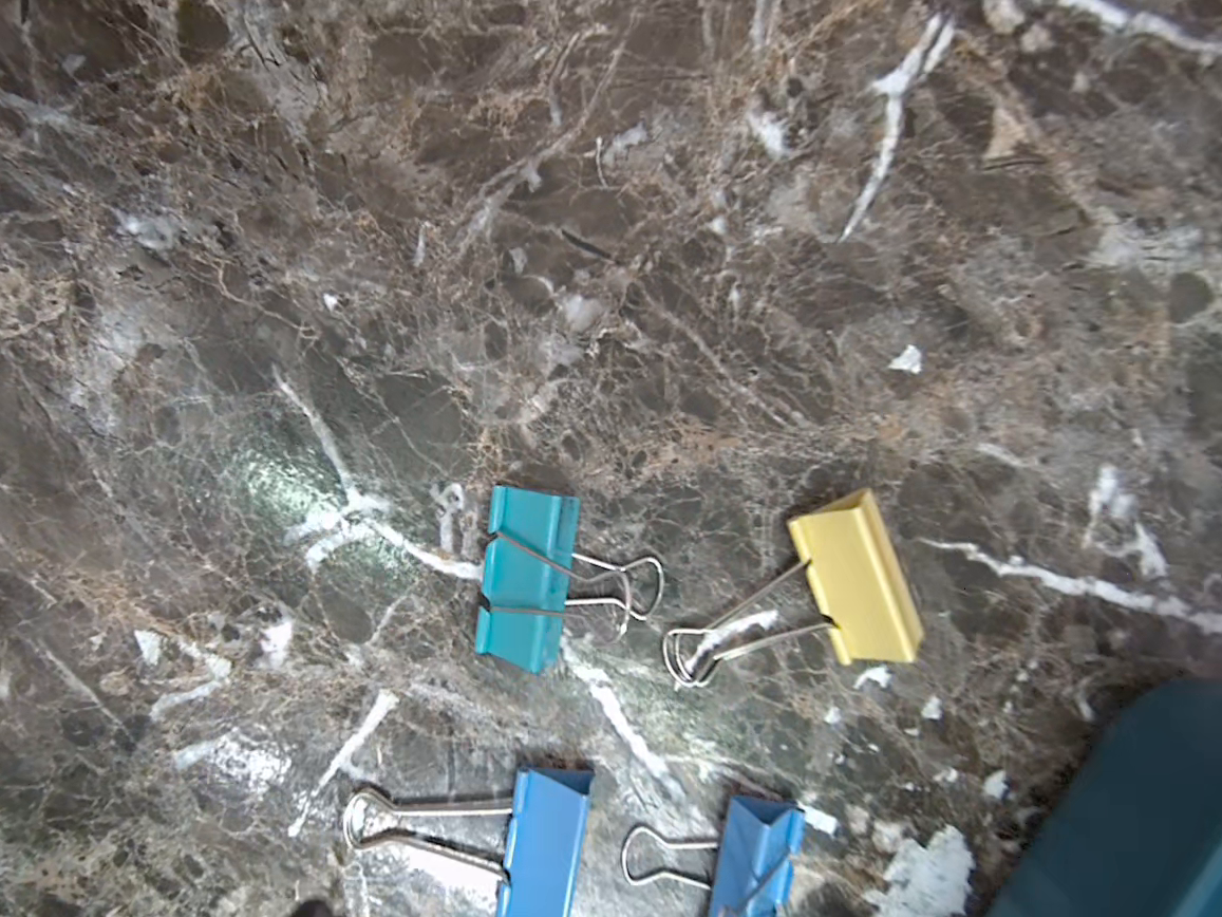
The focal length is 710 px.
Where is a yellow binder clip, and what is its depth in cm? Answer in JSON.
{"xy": [860, 588], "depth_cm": 22.5}
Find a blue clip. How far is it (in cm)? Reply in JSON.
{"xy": [760, 826], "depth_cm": 22.7}
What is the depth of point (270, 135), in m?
0.21
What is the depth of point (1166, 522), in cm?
25.2
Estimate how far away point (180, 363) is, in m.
0.22
